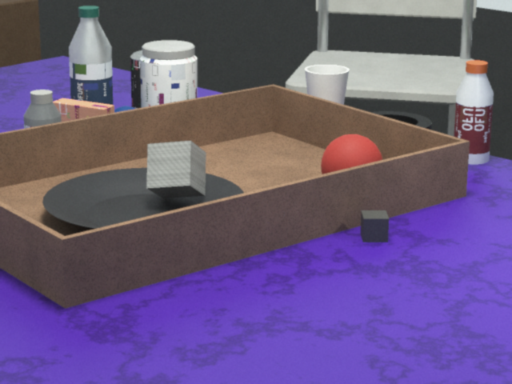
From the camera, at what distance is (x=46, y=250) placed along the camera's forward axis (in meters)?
1.276

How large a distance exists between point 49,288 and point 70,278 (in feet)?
0.126

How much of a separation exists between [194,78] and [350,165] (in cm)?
37.9

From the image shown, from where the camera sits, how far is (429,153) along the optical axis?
1.555 metres

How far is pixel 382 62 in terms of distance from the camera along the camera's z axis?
10.489 feet

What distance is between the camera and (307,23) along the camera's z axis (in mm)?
6248

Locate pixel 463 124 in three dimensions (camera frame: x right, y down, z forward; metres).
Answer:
(0.293, -0.095, 1.748)

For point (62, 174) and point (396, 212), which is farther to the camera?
point (62, 174)

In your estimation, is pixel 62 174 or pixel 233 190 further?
pixel 62 174

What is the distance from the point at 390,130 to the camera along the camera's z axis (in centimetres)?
170.1

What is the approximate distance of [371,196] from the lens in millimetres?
1509

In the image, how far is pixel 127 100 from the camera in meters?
2.104

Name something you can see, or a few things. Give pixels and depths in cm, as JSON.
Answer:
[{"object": "bottle", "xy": [474, 111], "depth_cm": 173.6}]

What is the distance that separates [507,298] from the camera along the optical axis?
129.8cm

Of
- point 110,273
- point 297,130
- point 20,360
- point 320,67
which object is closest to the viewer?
point 20,360

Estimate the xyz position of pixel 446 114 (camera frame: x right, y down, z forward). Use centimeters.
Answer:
(69.4, -28.2, 452.6)

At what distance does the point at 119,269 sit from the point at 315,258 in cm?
23.7

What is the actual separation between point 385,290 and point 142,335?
0.899ft
